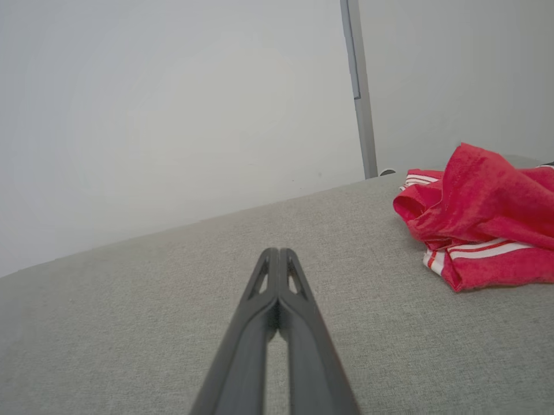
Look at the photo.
Ranking the garment located at x=513, y=218 and pixel x=172, y=200 by distance from the camera, which comes out farther? Answer: pixel x=172, y=200
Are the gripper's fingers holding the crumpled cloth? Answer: No, the gripper isn't holding the cloth.
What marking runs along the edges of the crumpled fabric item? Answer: White stripes
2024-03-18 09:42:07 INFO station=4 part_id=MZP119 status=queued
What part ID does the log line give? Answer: MZP119
What is the Euclidean distance between pixel x=349, y=119 and the garment located at x=513, y=218, in mm? Just the number. Answer: 433
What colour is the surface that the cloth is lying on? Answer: Grey
